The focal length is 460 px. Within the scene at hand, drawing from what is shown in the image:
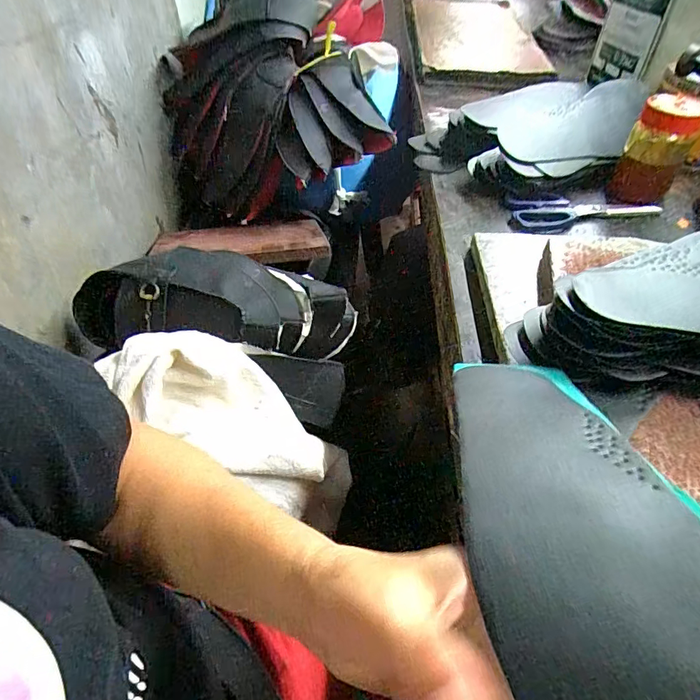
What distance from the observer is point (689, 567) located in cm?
16.6

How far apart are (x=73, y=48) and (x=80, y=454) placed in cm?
60.4

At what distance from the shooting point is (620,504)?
7.58 inches

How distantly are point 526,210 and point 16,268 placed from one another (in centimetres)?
60.2

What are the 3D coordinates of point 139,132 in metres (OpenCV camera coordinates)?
(-0.352, -0.365, 0.767)

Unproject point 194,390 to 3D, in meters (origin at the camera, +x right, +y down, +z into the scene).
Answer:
(-0.160, 0.041, 0.469)

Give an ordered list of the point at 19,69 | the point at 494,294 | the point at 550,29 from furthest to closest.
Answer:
the point at 550,29 → the point at 19,69 → the point at 494,294

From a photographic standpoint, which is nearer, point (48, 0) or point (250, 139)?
point (48, 0)

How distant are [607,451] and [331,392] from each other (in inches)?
14.01

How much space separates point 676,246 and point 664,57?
0.526m

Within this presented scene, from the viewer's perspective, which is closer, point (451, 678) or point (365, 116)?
point (451, 678)

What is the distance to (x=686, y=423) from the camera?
1.013 feet

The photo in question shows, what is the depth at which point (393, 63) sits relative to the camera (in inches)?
32.68

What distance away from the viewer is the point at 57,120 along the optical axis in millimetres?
560

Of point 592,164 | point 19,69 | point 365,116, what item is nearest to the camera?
point 19,69

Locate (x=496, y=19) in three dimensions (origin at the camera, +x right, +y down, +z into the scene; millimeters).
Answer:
(339, -768, 1061)

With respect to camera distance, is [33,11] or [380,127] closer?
[33,11]

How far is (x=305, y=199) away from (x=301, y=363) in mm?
479

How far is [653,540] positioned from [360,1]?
94.1 cm

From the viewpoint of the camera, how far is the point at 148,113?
75.5 centimetres

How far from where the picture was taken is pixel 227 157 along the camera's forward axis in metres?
0.819

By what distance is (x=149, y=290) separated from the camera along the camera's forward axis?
1.730ft

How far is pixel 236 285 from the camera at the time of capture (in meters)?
0.532
